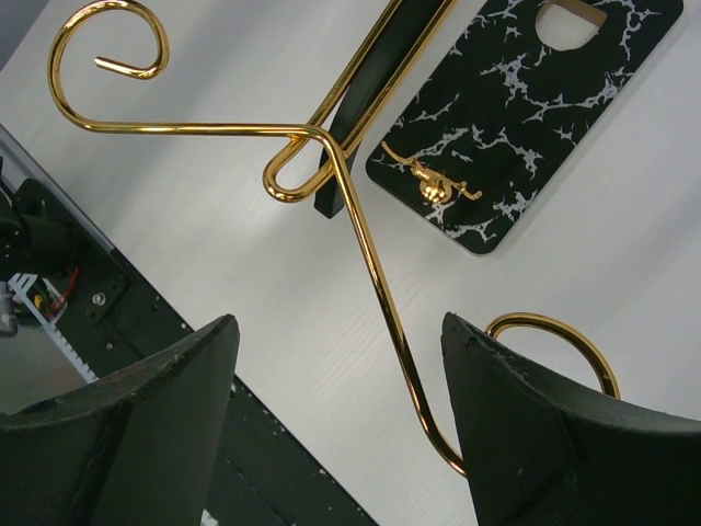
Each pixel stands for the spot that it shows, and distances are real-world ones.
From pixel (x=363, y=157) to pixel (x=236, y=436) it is 30.0 centimetres.
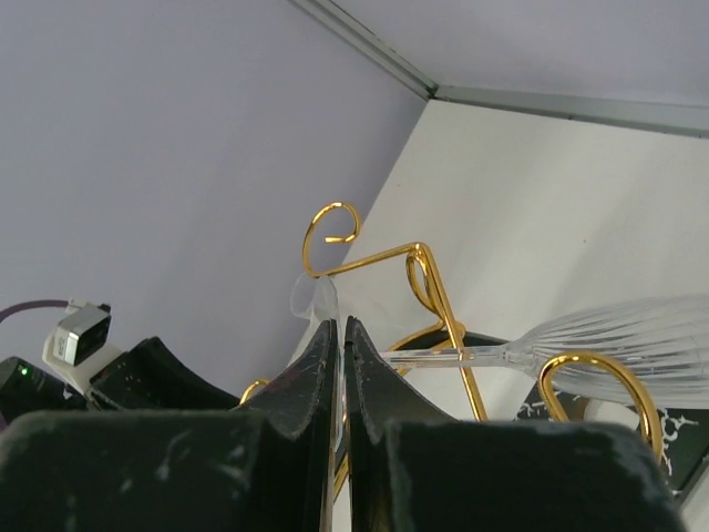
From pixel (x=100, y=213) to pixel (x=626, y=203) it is 72.5 centimetres.
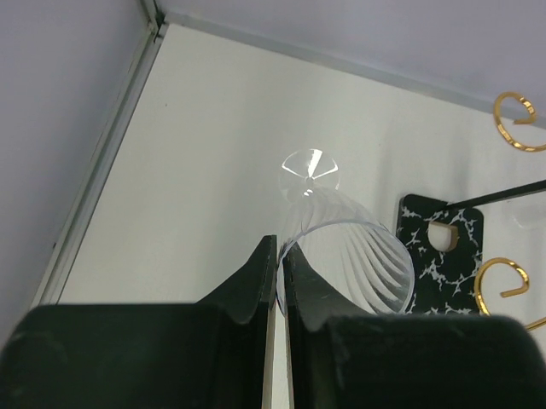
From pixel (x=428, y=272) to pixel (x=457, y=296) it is 5.7 centimetres.
